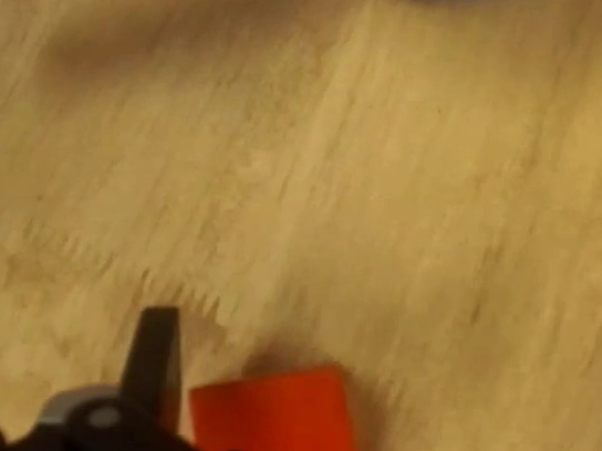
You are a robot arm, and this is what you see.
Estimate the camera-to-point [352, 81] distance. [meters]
Estimated at 0.202 meters.
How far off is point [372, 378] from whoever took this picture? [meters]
Roughly 0.193 meters.
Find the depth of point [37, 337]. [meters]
0.197 meters from the camera.
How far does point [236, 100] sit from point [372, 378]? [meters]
The distance is about 0.076 meters.
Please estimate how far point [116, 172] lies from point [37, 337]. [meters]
Roughly 0.046 meters in a straight line.
